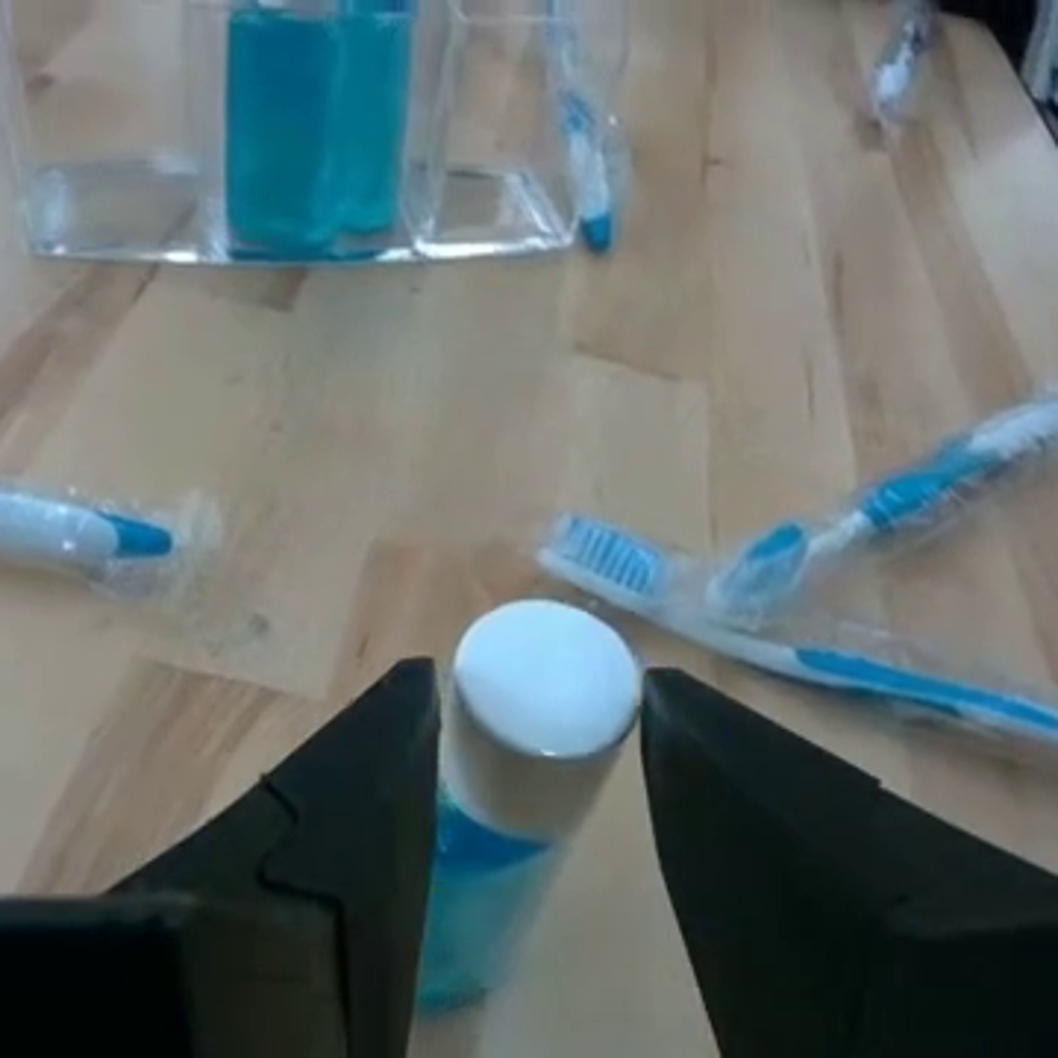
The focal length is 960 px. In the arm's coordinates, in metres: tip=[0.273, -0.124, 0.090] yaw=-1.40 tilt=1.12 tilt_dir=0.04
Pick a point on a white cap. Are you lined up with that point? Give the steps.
White cap: at (548, 674)
Spot straight below the gripper: (542, 703)
Error right in the picture ≈ 0.001 m
Error up in the picture ≈ 0.003 m
Picture right, in the arm's axes = (cos(yaw), sin(yaw)) = (cos(-1.40), sin(-1.40)) = (0.170, -0.985)
Picture up, in the arm's axes = (-sin(yaw), cos(yaw)) = (0.985, 0.170)
Move = error right × picture right + error up × picture up = 0.001 × (0.170, -0.985) + 0.003 × (0.985, 0.170) = (0.003, 0.000) m
New position = tip + move = (0.273, -0.124) + (0.003, 0.000) = (0.276, -0.124) m
Length of the move = √(0.003² + 0.000²) = 0.003 m
Lined up (within 0.02 m)? 0.003 < 0.02, so yes
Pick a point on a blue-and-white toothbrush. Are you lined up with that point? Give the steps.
Blue-and-white toothbrush: at (595, 556)
Spot straight below the gripper: (542, 703)
Error right in the picture ≈ 0.042 m
Error up in the picture ≈ 0.093 m
Picture right, in the arm's axes = (cos(yaw), sin(yaw)) = (cos(-1.40), sin(-1.40)) = (0.170, -0.985)
Picture up, in the arm's axes = (-sin(yaw), cos(yaw)) = (0.985, 0.170)
Move = error right × picture right + error up × picture up = 0.042 × (0.170, -0.985) + 0.093 × (0.985, 0.170) = (0.099, -0.026) m
New position = tip + move = (0.273, -0.124) + (0.099, -0.026) = (0.372, -0.150) m
Length of the move = √(0.099² + (-0.026)²) = 0.102 m
Lined up (within 0.02 m)? 0.102 ≥ 0.02, so no
